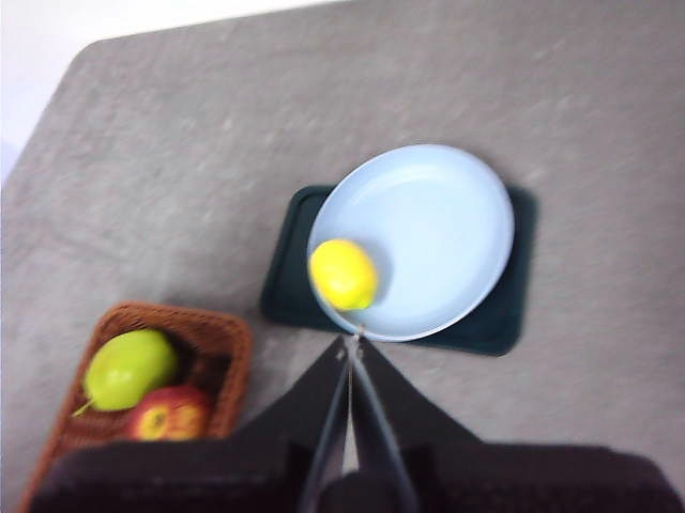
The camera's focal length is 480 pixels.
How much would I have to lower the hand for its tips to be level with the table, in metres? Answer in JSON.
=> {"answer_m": 0.311}
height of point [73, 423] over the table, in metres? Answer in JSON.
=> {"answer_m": 0.054}
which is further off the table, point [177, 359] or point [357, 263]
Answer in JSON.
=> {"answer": "point [357, 263]"}
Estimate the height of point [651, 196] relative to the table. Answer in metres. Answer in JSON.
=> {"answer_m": 0.000}
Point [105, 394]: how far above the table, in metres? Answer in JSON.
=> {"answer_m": 0.075}
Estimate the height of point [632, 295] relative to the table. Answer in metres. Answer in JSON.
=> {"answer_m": 0.000}
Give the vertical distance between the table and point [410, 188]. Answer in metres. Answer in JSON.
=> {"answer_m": 0.016}
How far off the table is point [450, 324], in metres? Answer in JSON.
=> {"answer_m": 0.029}
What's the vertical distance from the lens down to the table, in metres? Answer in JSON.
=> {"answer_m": 0.435}
